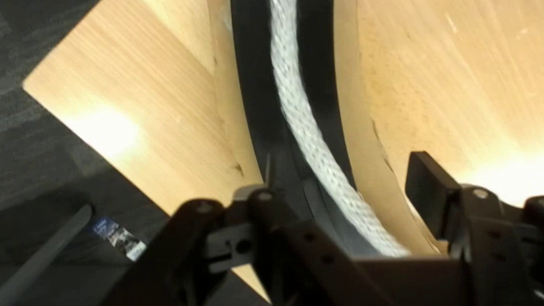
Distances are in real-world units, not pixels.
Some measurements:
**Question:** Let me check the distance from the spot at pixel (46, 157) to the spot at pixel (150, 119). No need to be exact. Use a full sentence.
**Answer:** Going straight from the spot at pixel (46, 157) to the spot at pixel (150, 119) covers 100 centimeters.

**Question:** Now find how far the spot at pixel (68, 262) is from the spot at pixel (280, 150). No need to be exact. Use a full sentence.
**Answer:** The actual distance between the spot at pixel (280, 150) and the spot at pixel (68, 262) is close to 132 centimeters.

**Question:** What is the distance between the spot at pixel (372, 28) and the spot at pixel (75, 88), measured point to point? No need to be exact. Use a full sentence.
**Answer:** A straight line from the spot at pixel (372, 28) to the spot at pixel (75, 88) would be 26 centimeters long.

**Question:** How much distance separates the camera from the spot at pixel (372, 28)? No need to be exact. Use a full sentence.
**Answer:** From the viewpoint of this photo, the spot at pixel (372, 28) is 30 centimeters away.

